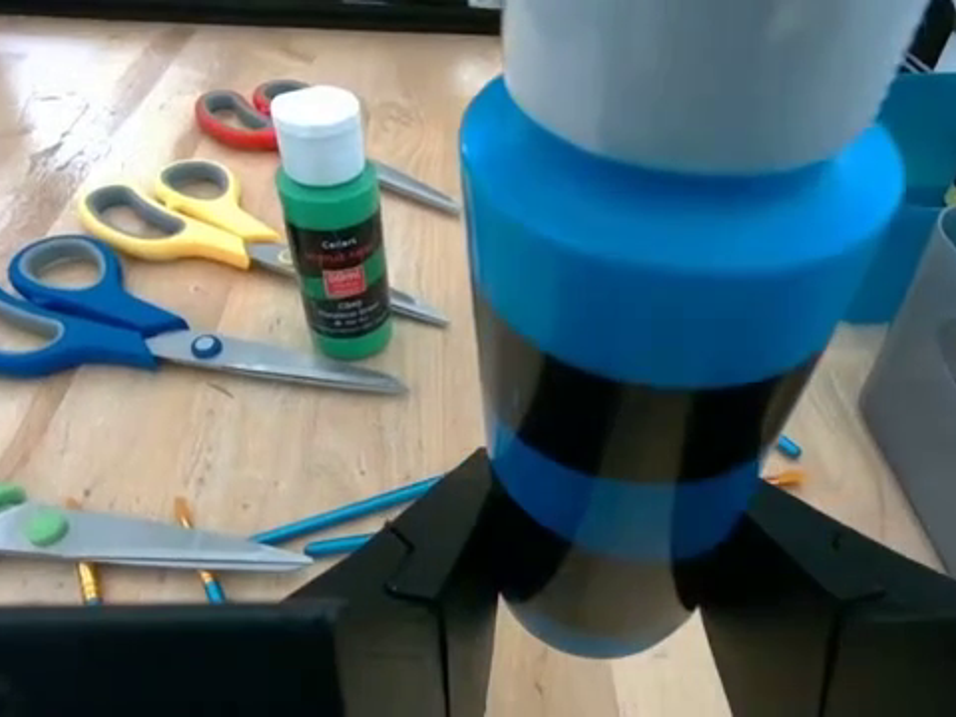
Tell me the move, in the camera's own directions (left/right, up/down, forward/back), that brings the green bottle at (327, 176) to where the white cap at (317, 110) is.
Left: 1 mm, then up: 18 mm, then back: 6 mm.

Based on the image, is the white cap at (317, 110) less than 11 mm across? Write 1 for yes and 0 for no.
0

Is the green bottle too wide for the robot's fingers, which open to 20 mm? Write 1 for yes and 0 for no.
1

